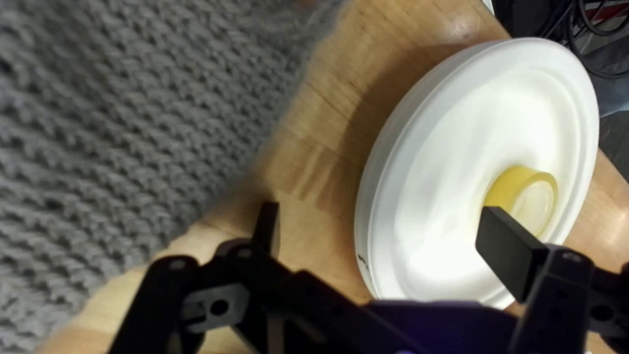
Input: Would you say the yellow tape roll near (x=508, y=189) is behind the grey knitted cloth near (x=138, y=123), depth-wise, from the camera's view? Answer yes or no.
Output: yes
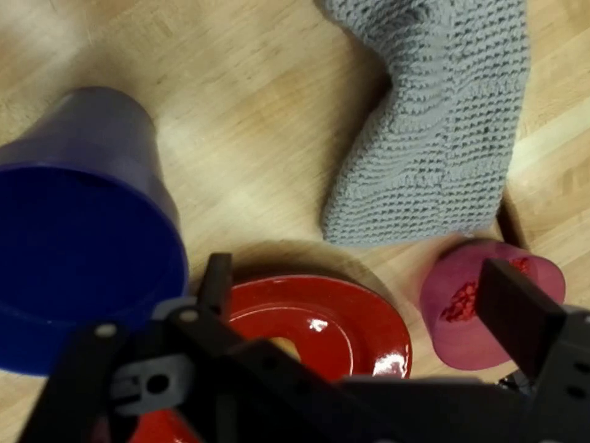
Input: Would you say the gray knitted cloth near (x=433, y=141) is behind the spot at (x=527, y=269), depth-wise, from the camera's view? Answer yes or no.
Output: no
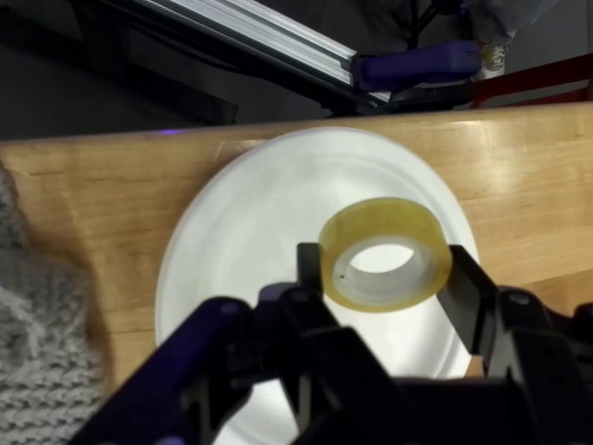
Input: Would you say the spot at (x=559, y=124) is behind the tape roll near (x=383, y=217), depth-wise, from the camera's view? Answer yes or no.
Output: yes
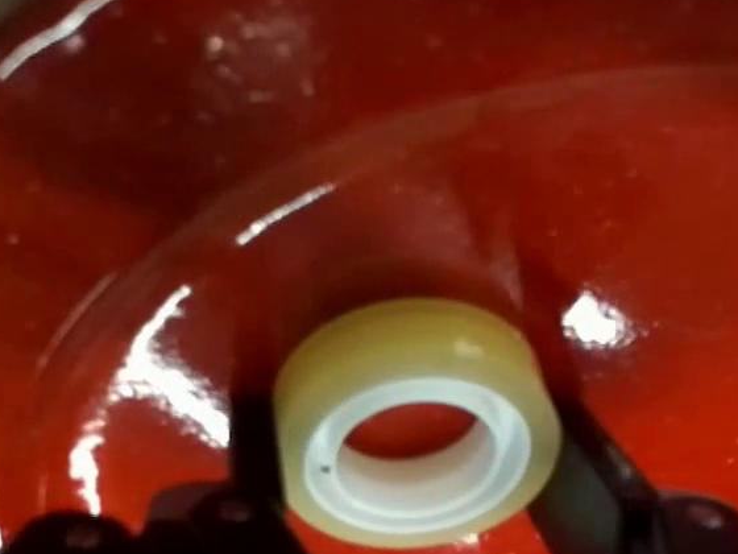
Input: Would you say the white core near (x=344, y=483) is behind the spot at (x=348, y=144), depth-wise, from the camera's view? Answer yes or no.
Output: yes
